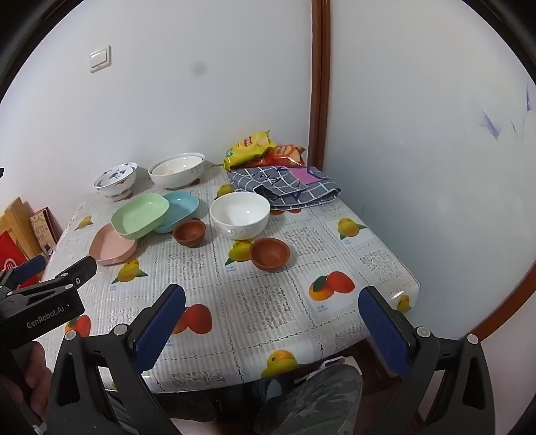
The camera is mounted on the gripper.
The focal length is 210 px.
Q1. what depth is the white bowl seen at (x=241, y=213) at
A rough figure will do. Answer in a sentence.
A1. The z-distance from the camera to the white bowl seen at (x=241, y=213) is 45 centimetres.

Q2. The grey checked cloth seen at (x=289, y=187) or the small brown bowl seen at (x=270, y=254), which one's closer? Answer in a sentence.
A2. Looking at the small brown bowl seen at (x=270, y=254) and the grey checked cloth seen at (x=289, y=187), what sits nearer the lens is the small brown bowl.

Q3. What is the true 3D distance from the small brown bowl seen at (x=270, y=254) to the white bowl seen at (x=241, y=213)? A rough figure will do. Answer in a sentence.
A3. A string stretched from the small brown bowl seen at (x=270, y=254) to the white bowl seen at (x=241, y=213) would measure 13 centimetres.

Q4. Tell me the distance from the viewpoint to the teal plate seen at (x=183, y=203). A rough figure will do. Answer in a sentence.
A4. The teal plate seen at (x=183, y=203) appears at a camera distance of 51 centimetres.

